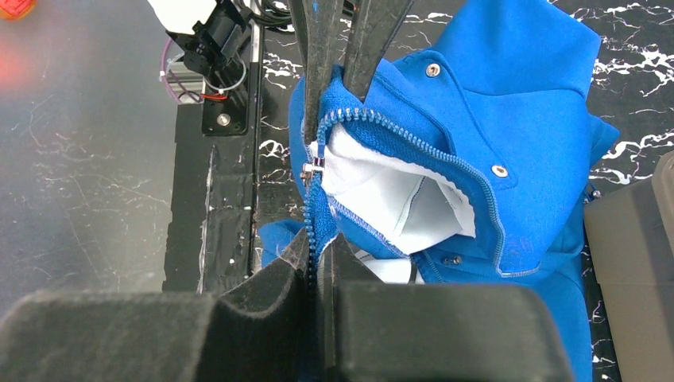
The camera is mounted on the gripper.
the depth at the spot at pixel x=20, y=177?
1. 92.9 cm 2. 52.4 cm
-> 2
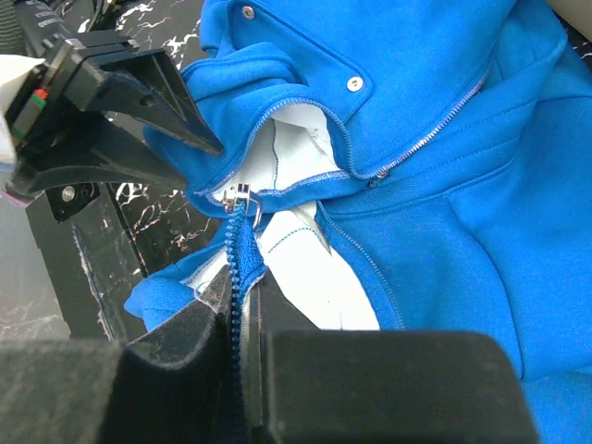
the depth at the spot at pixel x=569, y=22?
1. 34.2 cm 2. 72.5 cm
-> 1
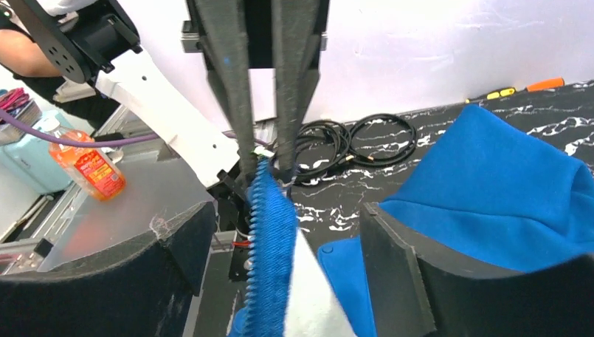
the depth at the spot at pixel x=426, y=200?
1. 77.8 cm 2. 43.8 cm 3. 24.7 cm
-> 2
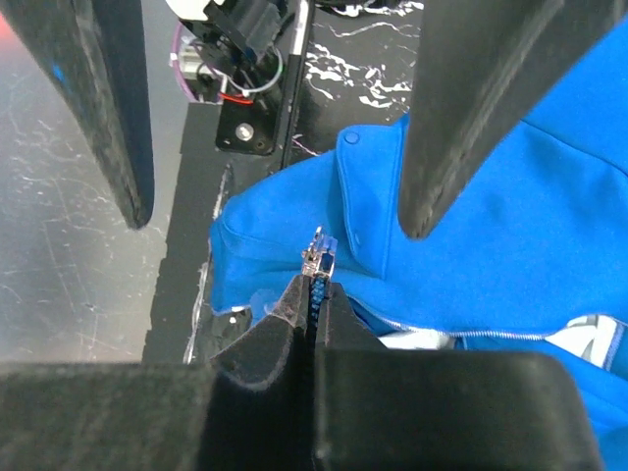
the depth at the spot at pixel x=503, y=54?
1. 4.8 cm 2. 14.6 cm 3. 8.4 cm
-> 3
